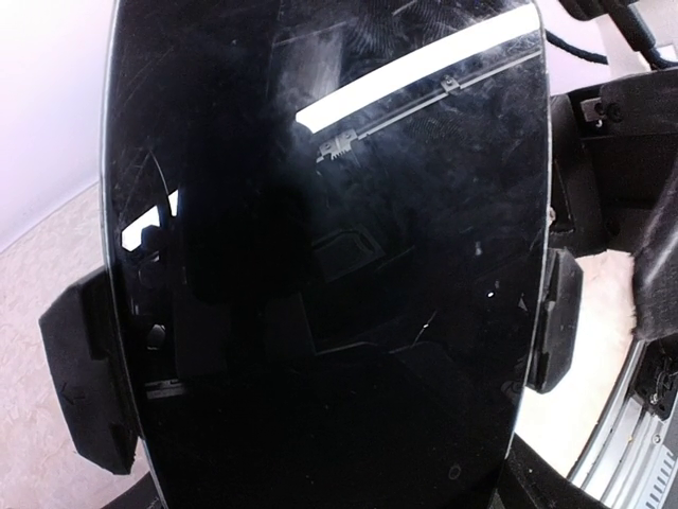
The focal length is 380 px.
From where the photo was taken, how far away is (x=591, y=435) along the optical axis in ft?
0.94

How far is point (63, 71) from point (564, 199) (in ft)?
1.92

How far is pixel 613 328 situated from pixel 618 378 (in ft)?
0.21

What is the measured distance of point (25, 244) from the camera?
423 mm

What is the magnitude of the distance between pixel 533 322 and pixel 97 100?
60.9cm

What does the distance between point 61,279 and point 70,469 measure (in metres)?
0.24

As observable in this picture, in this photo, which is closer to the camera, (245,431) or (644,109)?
(245,431)

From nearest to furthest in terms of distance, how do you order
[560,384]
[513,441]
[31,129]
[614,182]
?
[513,441]
[614,182]
[560,384]
[31,129]

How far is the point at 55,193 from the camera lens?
47.7cm

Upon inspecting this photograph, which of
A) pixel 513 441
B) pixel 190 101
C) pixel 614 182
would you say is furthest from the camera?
pixel 614 182

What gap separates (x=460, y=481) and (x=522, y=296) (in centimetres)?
4.1

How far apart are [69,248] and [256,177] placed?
0.51 m

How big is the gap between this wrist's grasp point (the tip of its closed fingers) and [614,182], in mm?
128

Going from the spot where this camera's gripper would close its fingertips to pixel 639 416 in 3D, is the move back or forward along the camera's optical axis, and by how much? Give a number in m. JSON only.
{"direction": "forward", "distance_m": 0.196}

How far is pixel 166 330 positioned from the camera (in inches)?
1.99

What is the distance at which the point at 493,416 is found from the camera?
0.06 meters

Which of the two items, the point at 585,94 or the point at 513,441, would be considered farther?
the point at 585,94

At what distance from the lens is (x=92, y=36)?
1.248 ft

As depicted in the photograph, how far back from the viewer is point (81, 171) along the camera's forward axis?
494 millimetres

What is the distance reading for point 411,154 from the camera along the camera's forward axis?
5.3 centimetres

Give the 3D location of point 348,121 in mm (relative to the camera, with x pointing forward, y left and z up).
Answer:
(51, -1, 19)

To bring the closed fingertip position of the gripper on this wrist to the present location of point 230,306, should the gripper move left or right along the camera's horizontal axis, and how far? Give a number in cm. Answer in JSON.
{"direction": "left", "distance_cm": 1.7}

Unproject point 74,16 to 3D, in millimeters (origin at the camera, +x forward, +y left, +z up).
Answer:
(340, 356, 320)

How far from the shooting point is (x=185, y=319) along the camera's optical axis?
0.05 metres

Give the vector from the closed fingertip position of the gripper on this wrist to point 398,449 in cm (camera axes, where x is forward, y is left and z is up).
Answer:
(-3.3, -0.9, 1.6)

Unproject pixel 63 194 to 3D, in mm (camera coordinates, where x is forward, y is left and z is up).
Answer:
(489, 451, 99)

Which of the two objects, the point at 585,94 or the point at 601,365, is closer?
the point at 585,94
